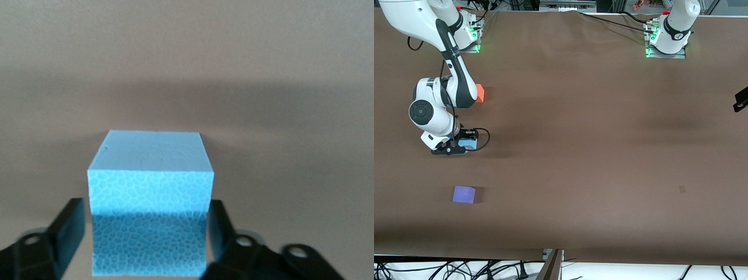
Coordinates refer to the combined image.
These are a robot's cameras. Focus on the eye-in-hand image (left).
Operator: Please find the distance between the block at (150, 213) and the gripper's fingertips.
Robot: 29 mm
